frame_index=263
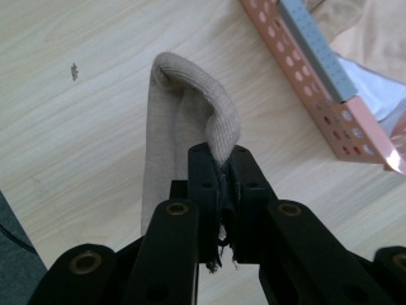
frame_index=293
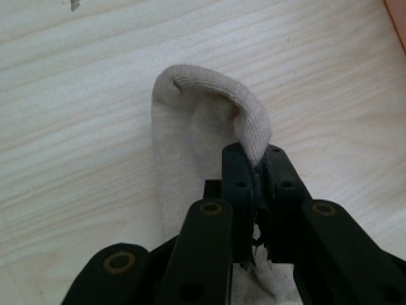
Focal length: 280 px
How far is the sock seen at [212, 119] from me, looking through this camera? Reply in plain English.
13.4 centimeters.
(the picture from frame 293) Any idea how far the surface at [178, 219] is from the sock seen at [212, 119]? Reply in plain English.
Estimated: 5.2 centimeters.
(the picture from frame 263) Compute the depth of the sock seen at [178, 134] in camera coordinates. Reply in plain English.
Close to 14.3 centimeters.
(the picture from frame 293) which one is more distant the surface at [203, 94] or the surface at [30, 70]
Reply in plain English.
The surface at [30, 70] is deeper.
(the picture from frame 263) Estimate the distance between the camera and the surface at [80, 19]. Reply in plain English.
The surface at [80, 19] sits about 25.0 centimeters away.
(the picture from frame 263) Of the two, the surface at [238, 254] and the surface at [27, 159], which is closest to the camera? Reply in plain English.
Closer: the surface at [238, 254]
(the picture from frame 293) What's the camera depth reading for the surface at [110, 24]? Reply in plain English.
The camera is 15.5 centimeters from the surface at [110, 24].
